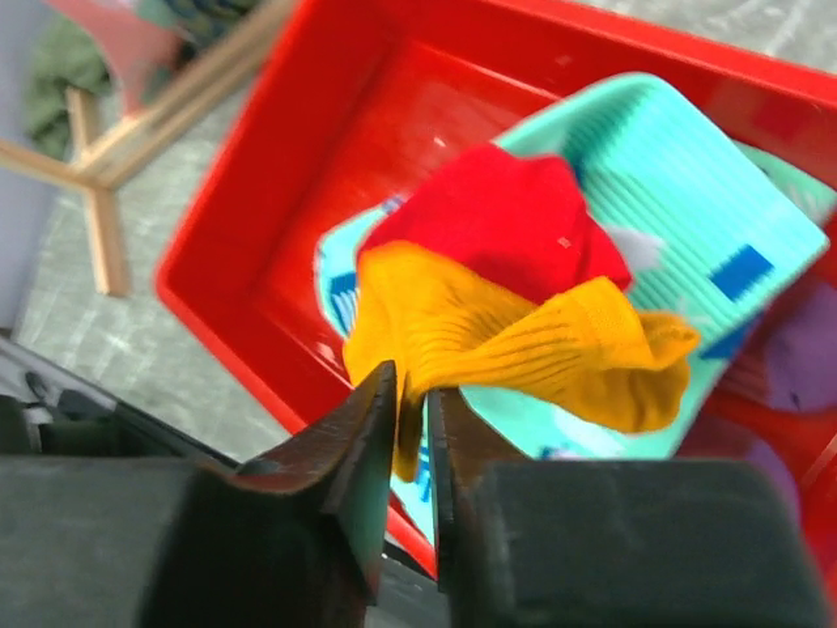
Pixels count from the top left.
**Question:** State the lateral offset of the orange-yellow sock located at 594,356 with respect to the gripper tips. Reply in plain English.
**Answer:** Measured left/right from the fingertips, the orange-yellow sock located at 594,356 sits 5.0cm right.

